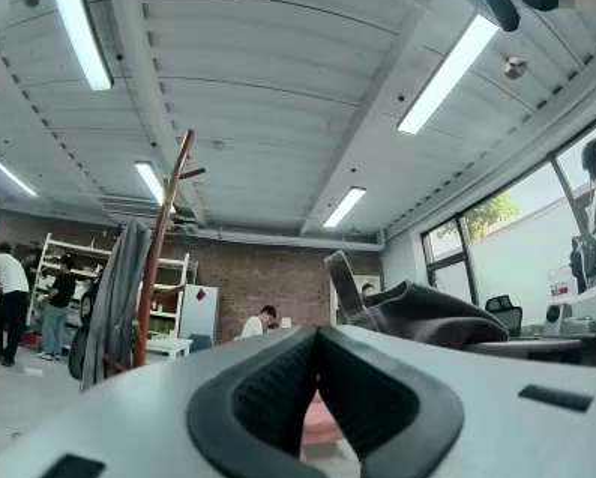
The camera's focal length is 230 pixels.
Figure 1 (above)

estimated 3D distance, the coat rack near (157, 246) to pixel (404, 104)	220 cm
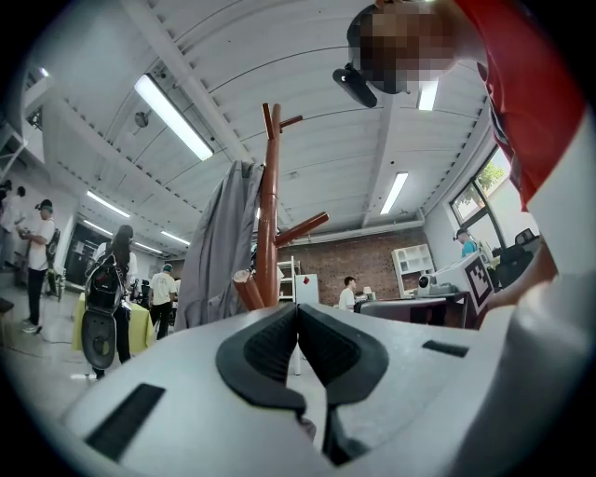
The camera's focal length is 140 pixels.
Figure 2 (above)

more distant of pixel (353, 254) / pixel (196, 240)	pixel (353, 254)
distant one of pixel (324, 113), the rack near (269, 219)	pixel (324, 113)
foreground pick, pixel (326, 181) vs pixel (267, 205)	pixel (267, 205)
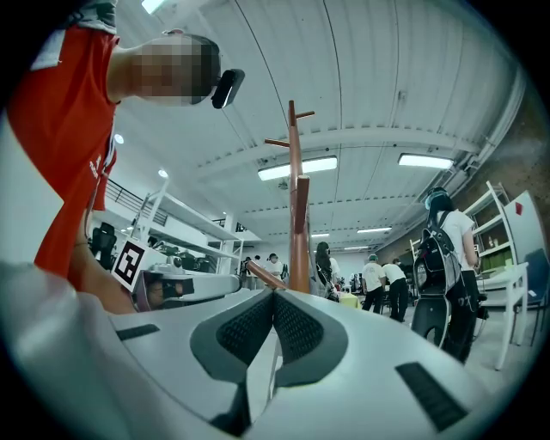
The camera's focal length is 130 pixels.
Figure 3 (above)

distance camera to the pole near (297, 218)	21 cm
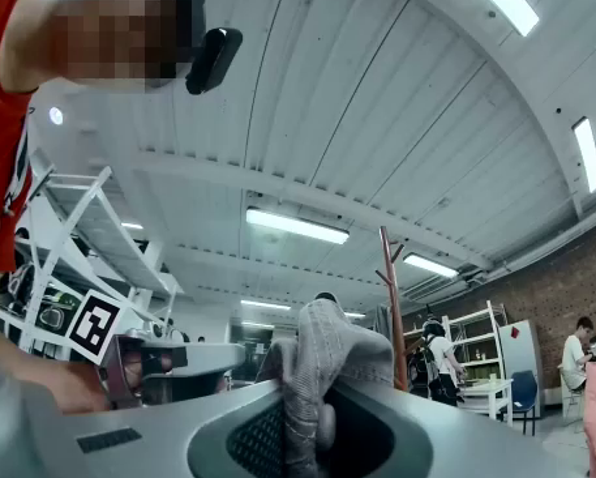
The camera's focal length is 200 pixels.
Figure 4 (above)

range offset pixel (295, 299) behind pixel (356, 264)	147 cm
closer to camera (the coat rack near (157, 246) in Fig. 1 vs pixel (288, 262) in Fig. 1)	the coat rack near (157, 246) in Fig. 1
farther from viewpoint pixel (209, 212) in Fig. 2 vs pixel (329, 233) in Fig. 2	pixel (329, 233) in Fig. 2
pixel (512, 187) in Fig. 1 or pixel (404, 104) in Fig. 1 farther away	pixel (512, 187) in Fig. 1
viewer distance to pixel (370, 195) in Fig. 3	273 cm
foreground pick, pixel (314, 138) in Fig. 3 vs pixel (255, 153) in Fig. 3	pixel (314, 138) in Fig. 3
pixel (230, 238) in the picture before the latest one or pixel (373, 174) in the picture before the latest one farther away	pixel (230, 238) in the picture before the latest one
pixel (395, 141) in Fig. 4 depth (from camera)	164 cm
